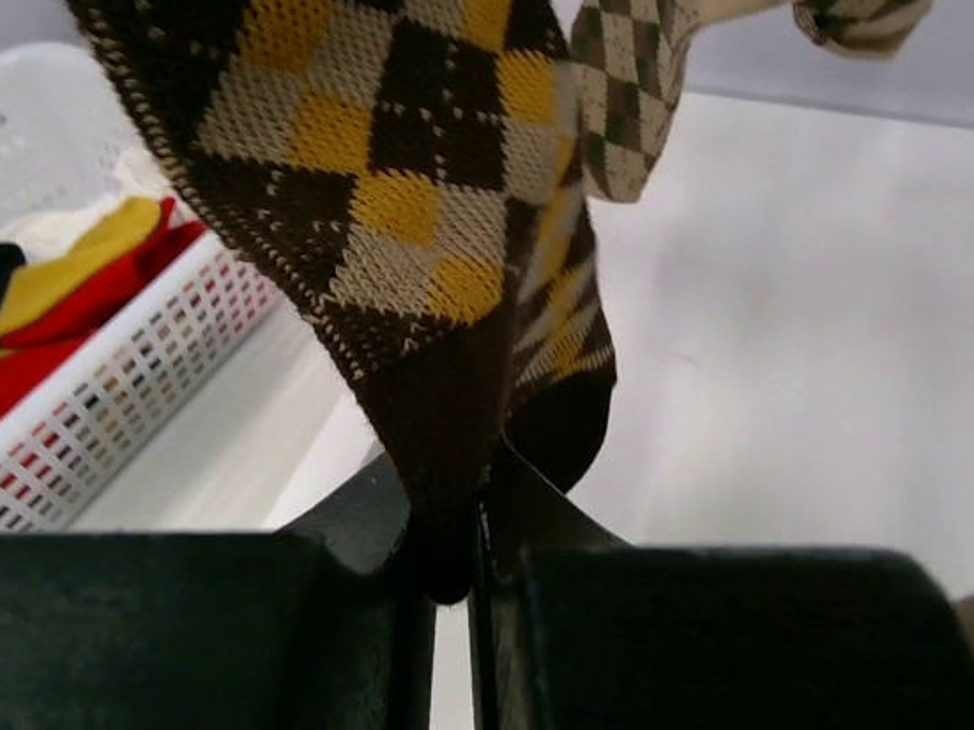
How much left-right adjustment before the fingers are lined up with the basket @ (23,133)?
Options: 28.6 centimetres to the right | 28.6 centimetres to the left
28.6 centimetres to the left
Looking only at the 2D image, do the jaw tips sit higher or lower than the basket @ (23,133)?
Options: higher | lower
lower
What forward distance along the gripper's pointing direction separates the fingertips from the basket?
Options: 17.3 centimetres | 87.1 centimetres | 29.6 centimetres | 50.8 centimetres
29.6 centimetres
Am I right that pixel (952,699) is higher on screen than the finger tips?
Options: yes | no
no
